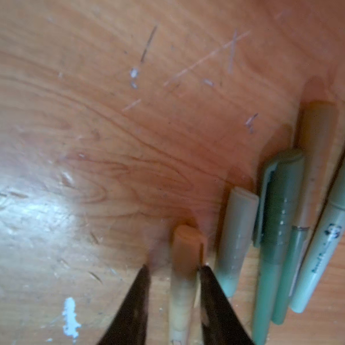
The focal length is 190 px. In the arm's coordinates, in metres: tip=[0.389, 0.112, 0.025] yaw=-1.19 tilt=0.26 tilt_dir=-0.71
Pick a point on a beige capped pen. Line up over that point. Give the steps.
Beige capped pen: at (184, 254)
Going straight down, the gripper lands at: (173, 277)
Error right in the picture ≈ 0.005 m
Error up in the picture ≈ 0.014 m
Picture right, in the arm's axes = (cos(yaw), sin(yaw)) = (cos(-1.19), sin(-1.19)) = (0.372, -0.928)
Picture up, in the arm's axes = (-sin(yaw), cos(yaw)) = (0.928, 0.372)
Move = error right * picture right + error up * picture up = 0.005 * (0.372, -0.928) + 0.014 * (0.928, 0.372) = (0.015, 0.001) m
Target = tip + move = (0.389, 0.112) + (0.015, 0.001) = (0.404, 0.113) m
Distance to move = sqrt(0.015^2 + 0.001^2) = 0.015 m
Lined up before moving (within 0.02 m)? 0.015 < 0.02, so yes
